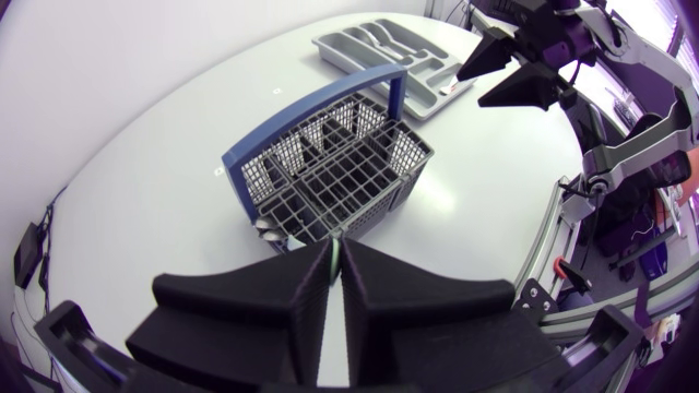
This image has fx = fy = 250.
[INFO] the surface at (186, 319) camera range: 3.7 cm
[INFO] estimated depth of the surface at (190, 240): 34.7 cm
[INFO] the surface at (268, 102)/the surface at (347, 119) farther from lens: The surface at (268, 102)
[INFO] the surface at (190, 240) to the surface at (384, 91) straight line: 46.5 cm
